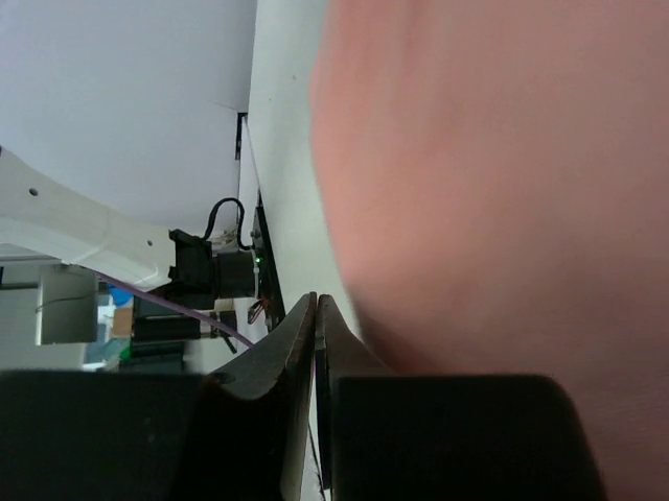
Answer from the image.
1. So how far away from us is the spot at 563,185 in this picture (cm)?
8.9 centimetres
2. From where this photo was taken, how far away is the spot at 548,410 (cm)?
3.2 centimetres
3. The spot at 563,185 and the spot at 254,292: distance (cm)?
47.4 centimetres
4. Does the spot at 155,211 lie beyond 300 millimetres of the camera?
yep
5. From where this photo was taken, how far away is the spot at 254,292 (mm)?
533 millimetres
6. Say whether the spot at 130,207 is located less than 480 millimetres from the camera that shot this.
nope
